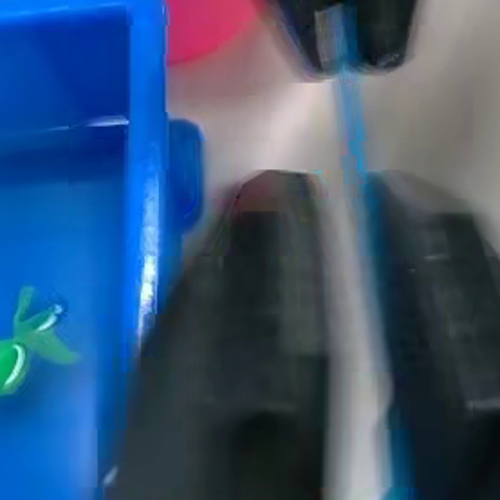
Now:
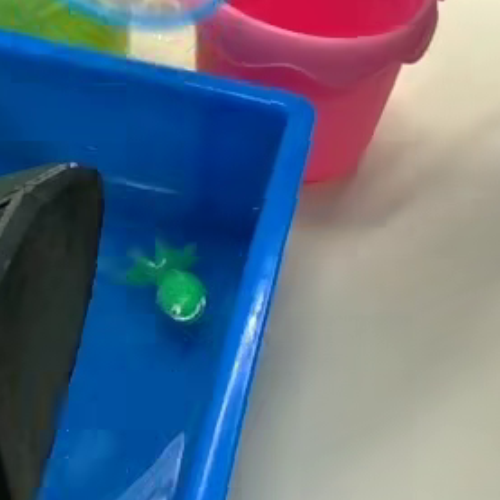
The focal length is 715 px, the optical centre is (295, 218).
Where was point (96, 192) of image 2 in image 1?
on the gripper
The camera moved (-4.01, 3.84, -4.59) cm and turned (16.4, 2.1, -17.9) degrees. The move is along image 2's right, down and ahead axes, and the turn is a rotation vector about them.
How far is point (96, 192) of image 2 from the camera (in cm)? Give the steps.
In image 1: it moves with the camera, so can't triangulate
Estimated depth: about 9.6 cm
